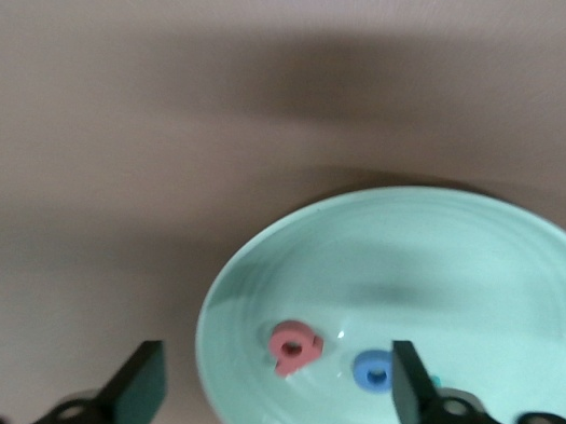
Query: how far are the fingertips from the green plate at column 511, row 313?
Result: about 11.6 centimeters
